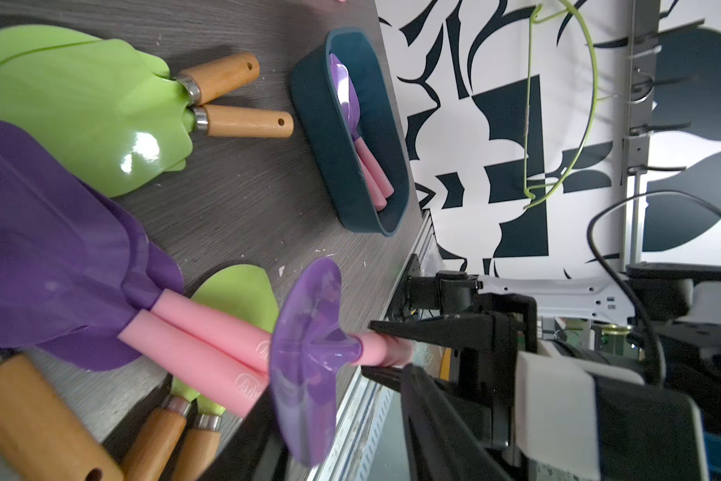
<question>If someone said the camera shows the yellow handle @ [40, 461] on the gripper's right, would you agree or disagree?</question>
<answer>disagree</answer>
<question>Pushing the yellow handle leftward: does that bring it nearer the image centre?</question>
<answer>no</answer>
